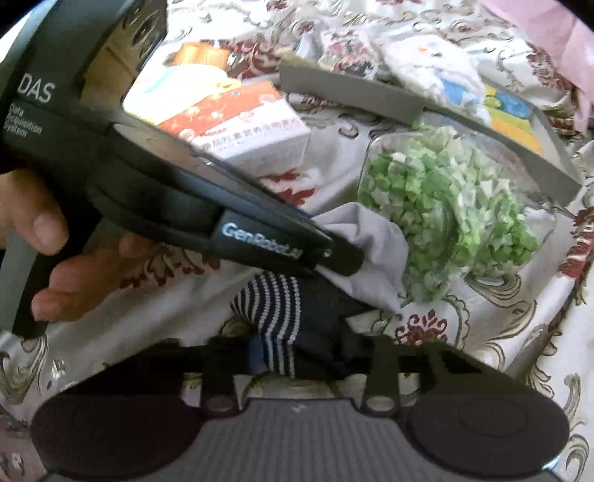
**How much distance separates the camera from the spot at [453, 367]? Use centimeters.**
About 7.0 cm.

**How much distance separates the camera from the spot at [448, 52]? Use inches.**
About 7.9 in.

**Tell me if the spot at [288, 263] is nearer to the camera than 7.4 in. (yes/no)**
Yes.

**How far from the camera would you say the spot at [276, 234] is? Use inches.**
About 3.3 in.

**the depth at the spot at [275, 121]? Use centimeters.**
About 19.5 cm.

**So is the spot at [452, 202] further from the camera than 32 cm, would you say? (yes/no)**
No.

